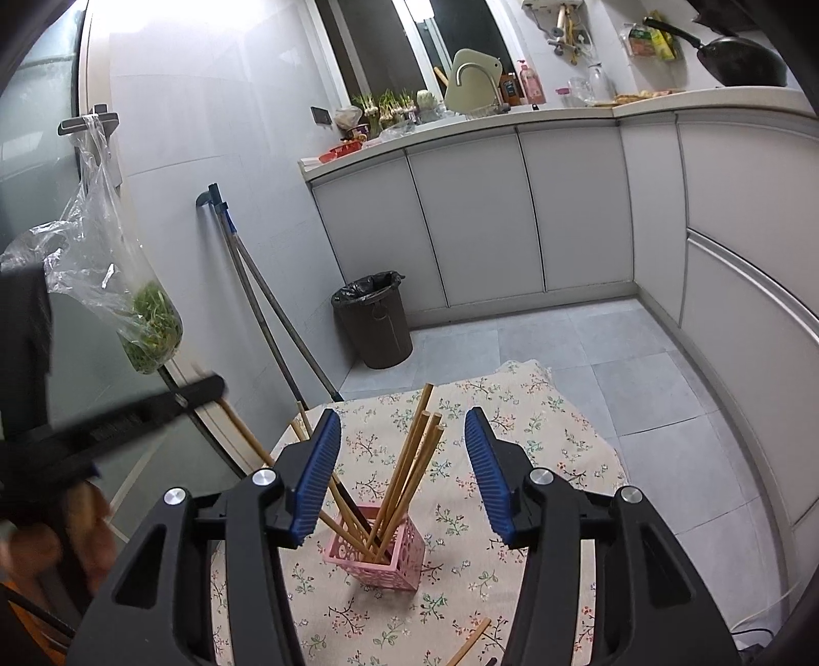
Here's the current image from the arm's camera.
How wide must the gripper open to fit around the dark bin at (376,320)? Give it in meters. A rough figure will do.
0.24 m

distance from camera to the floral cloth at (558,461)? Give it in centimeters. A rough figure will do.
36 cm

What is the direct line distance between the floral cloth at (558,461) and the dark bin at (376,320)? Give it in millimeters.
825 mm

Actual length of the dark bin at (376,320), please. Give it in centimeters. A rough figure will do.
37 cm

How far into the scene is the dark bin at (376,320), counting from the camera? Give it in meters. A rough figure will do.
1.10 m

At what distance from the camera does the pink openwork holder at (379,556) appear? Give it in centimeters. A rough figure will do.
28 cm

